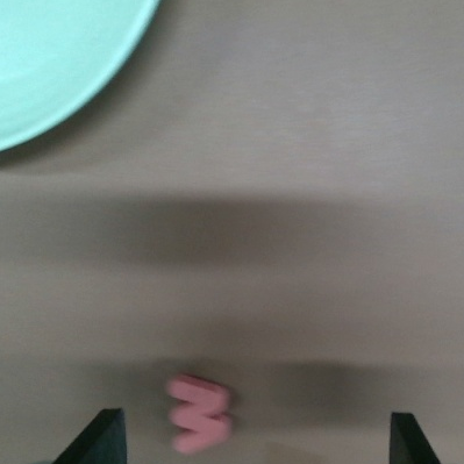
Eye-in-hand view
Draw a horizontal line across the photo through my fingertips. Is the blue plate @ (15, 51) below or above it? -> above
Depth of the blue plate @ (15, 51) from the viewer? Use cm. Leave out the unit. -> 17.6
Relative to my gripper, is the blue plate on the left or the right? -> left
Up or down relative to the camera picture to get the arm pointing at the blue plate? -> up
